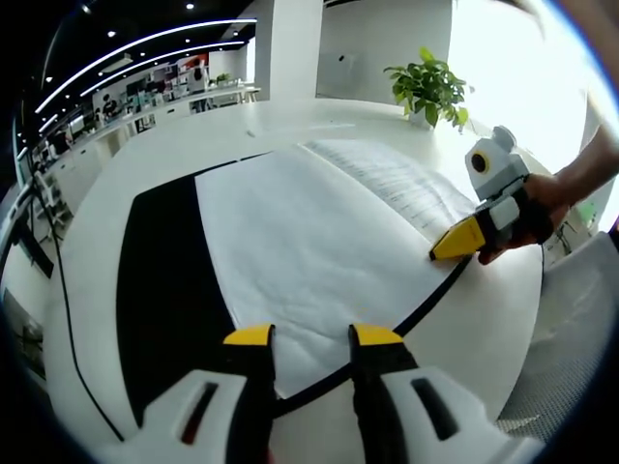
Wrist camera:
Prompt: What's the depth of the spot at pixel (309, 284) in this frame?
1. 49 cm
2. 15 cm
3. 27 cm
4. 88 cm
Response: 2.

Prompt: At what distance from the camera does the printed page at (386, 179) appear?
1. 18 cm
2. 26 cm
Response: 2.

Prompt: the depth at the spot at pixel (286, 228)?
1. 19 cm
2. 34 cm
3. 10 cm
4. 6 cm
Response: 1.

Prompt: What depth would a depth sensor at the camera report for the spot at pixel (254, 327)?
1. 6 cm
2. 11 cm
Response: 2.

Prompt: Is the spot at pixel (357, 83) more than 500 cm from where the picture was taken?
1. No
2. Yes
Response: 1.

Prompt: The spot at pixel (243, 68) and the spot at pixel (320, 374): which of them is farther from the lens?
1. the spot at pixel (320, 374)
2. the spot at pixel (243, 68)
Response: 2.

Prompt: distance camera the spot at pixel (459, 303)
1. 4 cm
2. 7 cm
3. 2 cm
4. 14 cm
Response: 4.

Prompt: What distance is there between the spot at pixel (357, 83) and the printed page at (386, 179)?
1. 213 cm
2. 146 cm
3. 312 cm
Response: 3.

